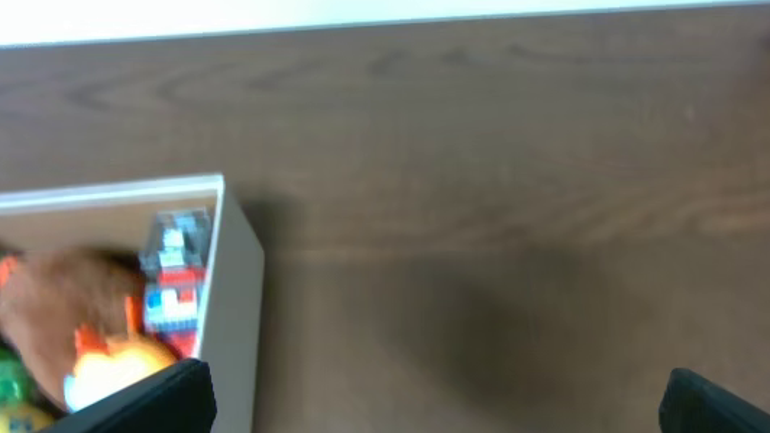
Input: How far must you still advance to be level with the plush at <65, 288> (centimeters)?
Output: About 17.2 cm.
Input: Sideways move to line up with the plush at <65, 288>, please. Use centimeters.
Output: 22.5 cm left.
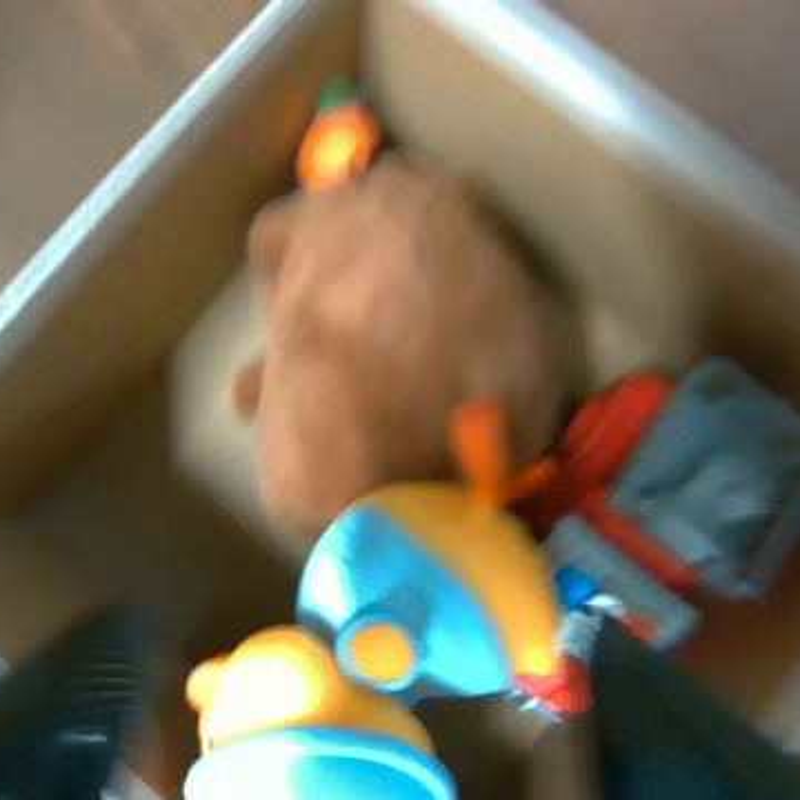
Input: How far must you still advance to be level with the blue-and-yellow toy at <427, 601> (centimeters)?
Output: About 3.8 cm.
Input: Sideways move to line up with the container at <41, 496>, please. Use centimeters.
Output: 10.0 cm left.
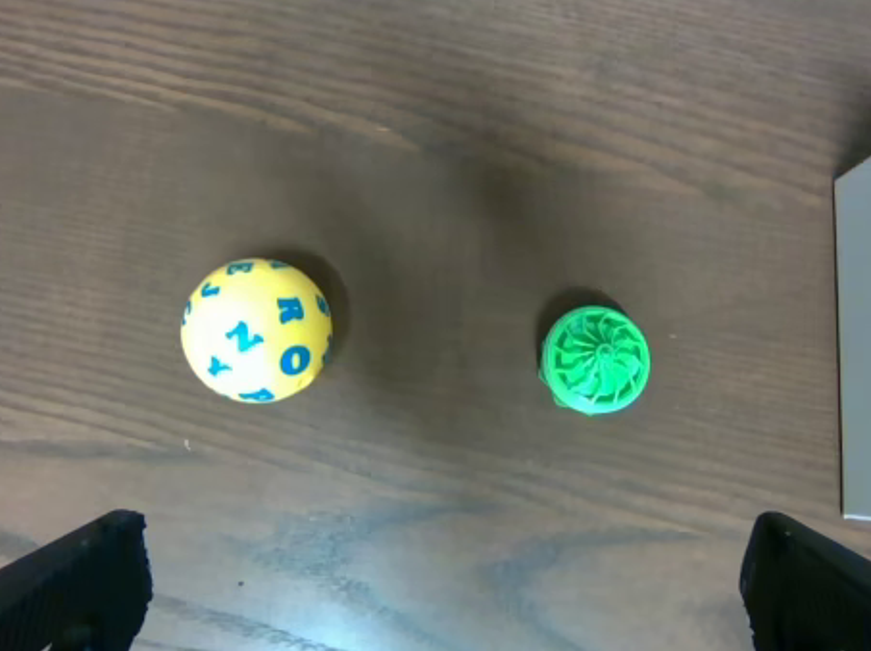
Input: How far must you still advance to be level with the yellow ball at <254, 323> (centimeters)?
Output: About 16.0 cm.
Input: Sideways move to line up with the yellow ball at <254, 323>, please. Use centimeters.
Output: 7.4 cm left.
